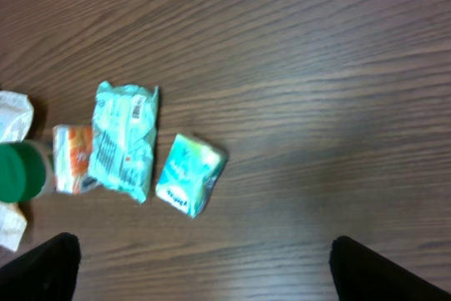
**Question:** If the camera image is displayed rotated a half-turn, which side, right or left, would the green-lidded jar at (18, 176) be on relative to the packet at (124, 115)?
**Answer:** Right.

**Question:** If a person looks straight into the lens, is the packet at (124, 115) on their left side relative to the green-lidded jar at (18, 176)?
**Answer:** Yes.

